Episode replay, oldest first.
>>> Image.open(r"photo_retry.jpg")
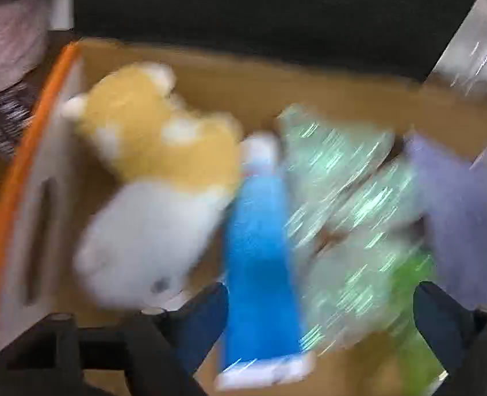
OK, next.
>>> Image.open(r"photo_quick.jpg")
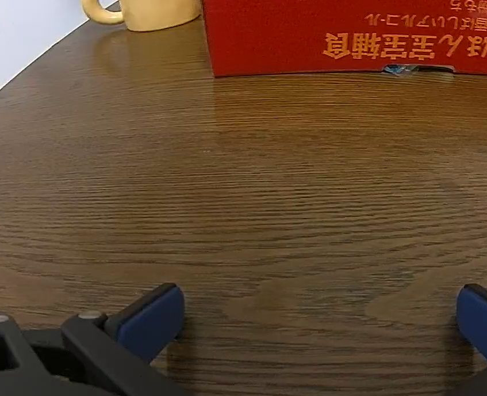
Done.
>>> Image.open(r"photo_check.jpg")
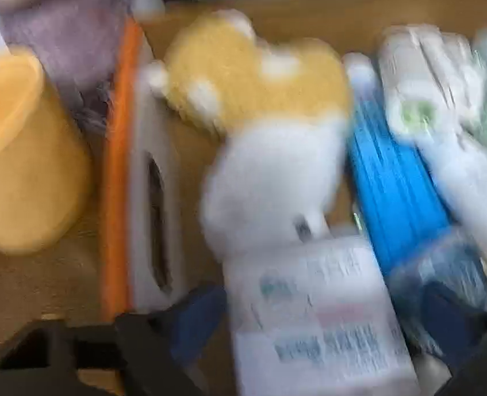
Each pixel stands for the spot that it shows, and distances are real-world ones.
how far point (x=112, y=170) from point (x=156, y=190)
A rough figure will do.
4 cm
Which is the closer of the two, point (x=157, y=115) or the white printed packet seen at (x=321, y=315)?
the white printed packet seen at (x=321, y=315)
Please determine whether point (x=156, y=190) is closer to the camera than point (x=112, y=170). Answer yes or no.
no
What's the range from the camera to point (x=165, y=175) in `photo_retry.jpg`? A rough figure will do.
21 cm
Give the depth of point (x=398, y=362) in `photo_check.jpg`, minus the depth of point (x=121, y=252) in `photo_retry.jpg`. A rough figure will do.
-6 cm
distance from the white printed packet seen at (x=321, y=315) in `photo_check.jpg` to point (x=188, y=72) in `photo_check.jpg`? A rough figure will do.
13 cm
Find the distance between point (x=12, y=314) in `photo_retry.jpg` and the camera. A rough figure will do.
16 cm
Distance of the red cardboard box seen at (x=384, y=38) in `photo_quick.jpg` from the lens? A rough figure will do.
29 cm
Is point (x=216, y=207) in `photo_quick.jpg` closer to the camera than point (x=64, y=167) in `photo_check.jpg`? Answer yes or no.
yes
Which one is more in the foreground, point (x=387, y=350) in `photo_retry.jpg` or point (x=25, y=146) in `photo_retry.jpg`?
point (x=25, y=146) in `photo_retry.jpg`
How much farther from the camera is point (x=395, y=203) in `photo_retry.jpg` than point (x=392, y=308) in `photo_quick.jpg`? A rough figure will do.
9 cm
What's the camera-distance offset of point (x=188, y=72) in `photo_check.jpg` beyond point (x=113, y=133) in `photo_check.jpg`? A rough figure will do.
3 cm
